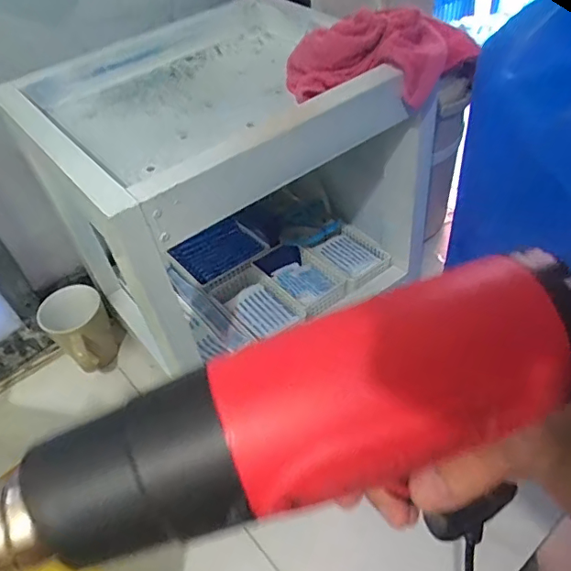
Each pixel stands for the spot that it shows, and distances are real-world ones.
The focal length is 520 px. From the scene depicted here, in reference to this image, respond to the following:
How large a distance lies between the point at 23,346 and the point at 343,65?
559mm

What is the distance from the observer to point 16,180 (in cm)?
65.9

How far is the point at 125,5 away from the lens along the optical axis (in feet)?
2.17

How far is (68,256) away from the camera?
2.424ft

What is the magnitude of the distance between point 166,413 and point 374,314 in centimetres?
9.4

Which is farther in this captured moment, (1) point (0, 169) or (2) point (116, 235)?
(1) point (0, 169)

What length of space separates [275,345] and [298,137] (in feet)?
0.90

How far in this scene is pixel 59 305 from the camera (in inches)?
28.17

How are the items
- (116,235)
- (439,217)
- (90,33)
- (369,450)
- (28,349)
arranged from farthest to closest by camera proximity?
(439,217), (28,349), (90,33), (116,235), (369,450)

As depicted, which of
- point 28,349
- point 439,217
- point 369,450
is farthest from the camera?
point 439,217

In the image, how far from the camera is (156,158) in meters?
0.49

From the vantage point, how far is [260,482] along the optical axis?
17.8 cm

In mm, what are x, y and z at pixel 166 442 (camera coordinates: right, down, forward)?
(-45, 60, 198)

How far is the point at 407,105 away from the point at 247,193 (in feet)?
0.61

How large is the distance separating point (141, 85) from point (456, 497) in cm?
54.6

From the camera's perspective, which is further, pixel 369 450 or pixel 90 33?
pixel 90 33

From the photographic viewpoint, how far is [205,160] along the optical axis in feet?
1.46

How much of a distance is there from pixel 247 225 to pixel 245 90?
8.59 inches

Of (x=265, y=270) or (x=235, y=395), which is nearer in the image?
(x=235, y=395)

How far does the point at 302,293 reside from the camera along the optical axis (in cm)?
69.3

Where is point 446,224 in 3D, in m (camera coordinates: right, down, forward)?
(0.286, -0.108, 0.920)

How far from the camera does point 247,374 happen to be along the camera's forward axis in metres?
0.20

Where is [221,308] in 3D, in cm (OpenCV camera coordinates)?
(-8.1, 2.9, 66.6)
